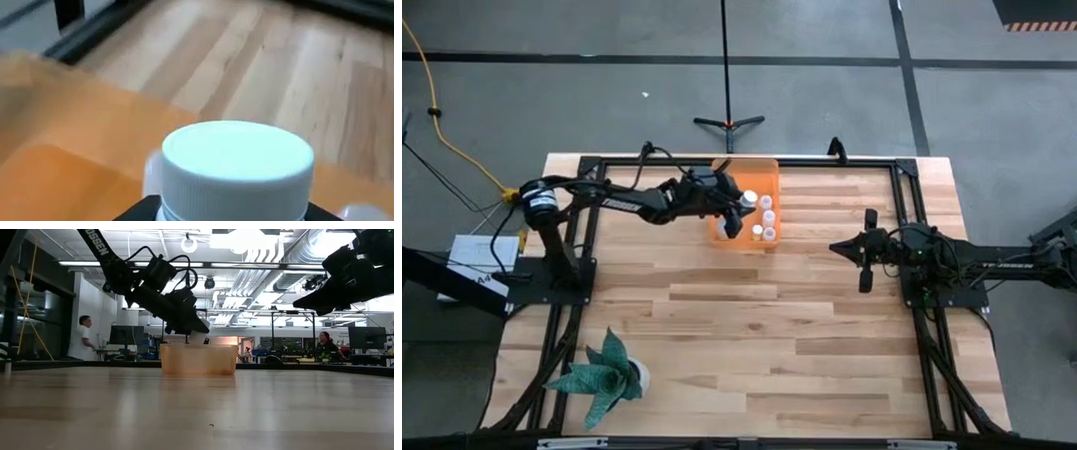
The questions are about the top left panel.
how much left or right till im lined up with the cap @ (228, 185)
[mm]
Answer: Left: 4 mm.
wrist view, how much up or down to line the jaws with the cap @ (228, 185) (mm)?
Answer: Up: 24 mm.
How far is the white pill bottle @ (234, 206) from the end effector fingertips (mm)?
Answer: Approximately 35 mm.
